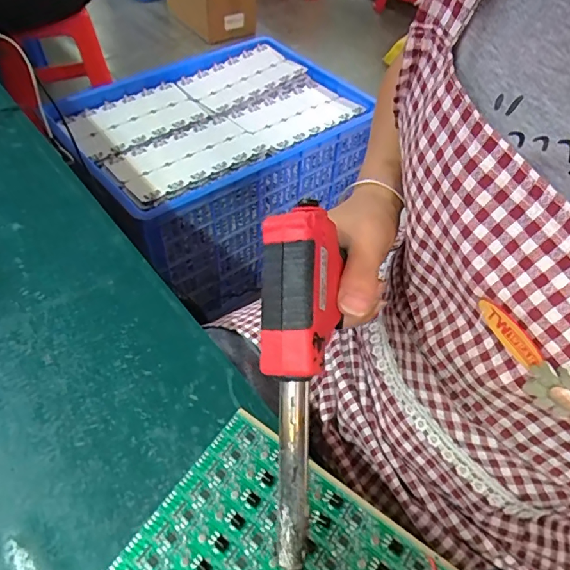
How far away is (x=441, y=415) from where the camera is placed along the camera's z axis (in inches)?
12.01

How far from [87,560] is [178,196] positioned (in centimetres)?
68.4

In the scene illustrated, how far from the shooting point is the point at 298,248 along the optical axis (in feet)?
0.724

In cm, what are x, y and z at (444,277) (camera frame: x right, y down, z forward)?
(9.1, -0.4, 26.0)

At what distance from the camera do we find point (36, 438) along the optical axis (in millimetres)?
278

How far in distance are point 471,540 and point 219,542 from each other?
190mm

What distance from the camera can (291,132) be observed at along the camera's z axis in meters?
1.019

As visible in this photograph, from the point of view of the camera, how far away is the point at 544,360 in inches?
7.93

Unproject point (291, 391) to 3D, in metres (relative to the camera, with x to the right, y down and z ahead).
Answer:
(0.003, 0.051, 0.219)

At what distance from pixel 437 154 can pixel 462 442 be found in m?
0.187

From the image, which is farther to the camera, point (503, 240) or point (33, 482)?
point (33, 482)

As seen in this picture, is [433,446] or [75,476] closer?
[75,476]

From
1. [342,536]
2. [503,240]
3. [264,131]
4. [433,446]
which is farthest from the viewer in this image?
[264,131]

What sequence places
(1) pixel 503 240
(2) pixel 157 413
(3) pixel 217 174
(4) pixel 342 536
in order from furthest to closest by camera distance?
(3) pixel 217 174 > (2) pixel 157 413 > (4) pixel 342 536 > (1) pixel 503 240

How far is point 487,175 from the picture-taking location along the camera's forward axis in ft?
0.685

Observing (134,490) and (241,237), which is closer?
(134,490)

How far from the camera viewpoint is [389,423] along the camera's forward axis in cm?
34.9

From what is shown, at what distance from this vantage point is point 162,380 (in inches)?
11.83

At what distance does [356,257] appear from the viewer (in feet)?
0.856

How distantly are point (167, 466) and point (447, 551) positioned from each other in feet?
0.666

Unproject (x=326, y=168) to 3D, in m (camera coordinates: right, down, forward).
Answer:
(0.103, -0.285, 1.112)

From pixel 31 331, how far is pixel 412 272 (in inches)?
10.50

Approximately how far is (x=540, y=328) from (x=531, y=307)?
10 millimetres
